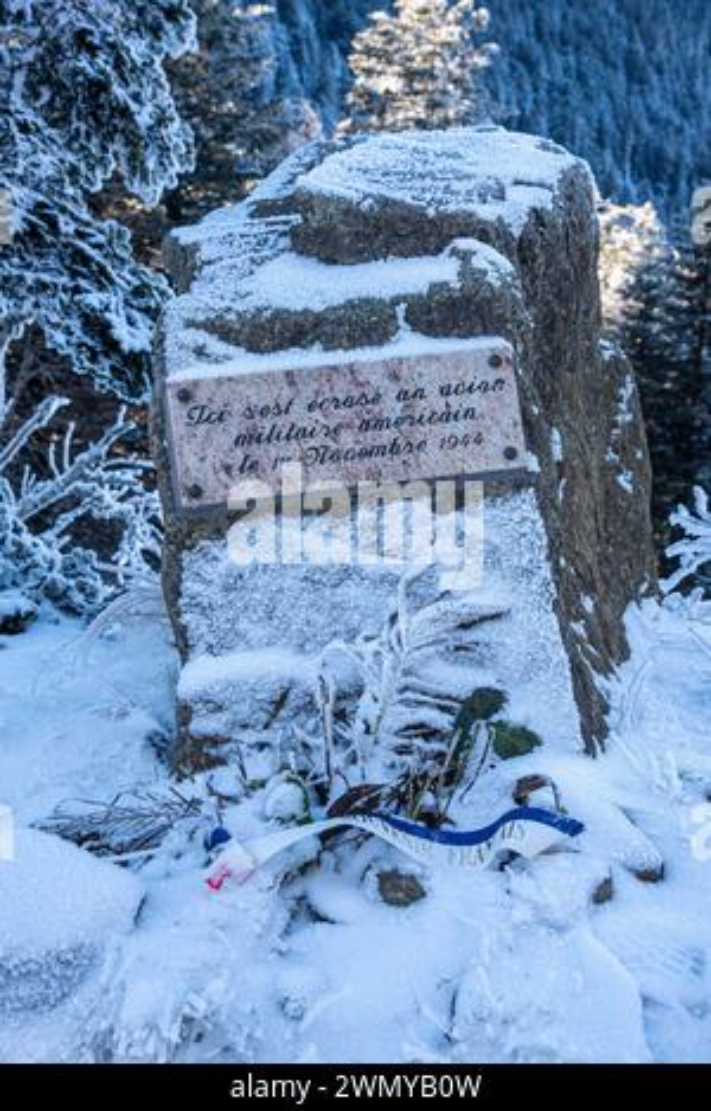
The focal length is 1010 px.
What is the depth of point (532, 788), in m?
2.461
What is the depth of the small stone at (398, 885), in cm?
218.2
